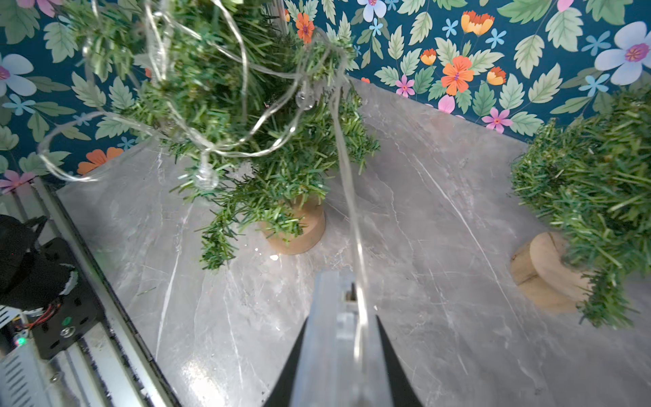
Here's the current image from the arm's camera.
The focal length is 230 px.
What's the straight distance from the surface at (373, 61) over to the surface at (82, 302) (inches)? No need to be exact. 30 in.
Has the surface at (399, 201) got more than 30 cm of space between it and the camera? Yes.
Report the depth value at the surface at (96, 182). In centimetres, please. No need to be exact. 50 cm.
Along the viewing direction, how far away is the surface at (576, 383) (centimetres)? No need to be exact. 27 cm.
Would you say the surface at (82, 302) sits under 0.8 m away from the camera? Yes.
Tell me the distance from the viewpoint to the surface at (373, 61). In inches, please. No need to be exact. 25 in.
